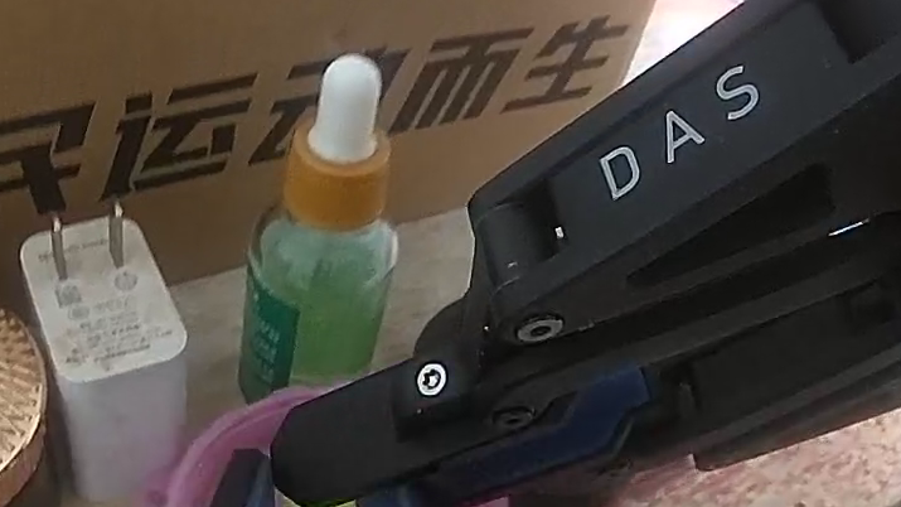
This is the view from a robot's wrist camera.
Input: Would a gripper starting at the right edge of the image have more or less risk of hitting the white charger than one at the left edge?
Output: Less.
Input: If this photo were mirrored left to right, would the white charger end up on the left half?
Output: No.
